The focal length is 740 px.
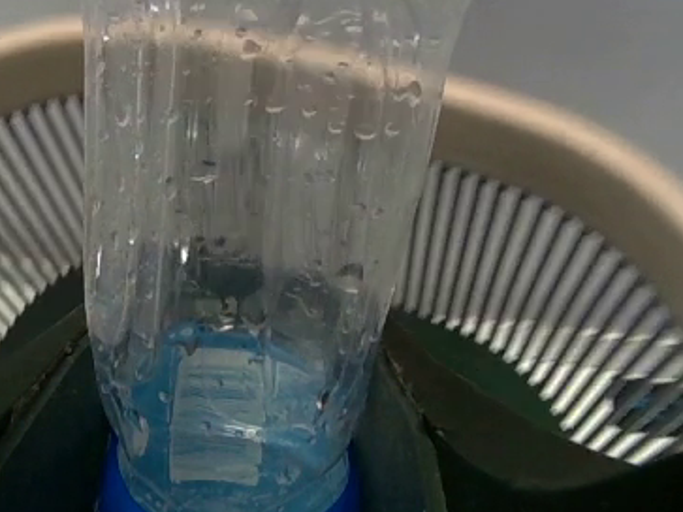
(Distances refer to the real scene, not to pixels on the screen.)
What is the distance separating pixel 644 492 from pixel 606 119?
0.341m

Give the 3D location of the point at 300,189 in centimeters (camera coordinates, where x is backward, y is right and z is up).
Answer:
(-15.9, -0.9, 1.4)

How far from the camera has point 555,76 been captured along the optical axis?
33.0 cm

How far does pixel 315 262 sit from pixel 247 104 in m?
0.037

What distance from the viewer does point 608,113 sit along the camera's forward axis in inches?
13.62

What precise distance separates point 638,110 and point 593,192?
0.448 feet

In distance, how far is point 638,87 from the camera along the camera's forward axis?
1.082ft

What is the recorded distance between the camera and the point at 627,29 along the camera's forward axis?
0.996 feet

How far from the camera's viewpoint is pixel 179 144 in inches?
6.04

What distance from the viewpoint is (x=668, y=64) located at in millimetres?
316

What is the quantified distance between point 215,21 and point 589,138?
122mm

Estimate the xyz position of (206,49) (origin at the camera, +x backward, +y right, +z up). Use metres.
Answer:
(-0.152, -0.029, 0.043)

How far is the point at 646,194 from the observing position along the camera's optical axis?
0.212 metres

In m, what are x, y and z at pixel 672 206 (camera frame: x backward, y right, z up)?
(-0.207, 0.088, 0.014)

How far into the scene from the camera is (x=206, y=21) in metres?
0.151

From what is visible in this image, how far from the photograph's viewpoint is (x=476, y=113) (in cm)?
22.9

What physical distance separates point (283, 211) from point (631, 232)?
11.3 cm
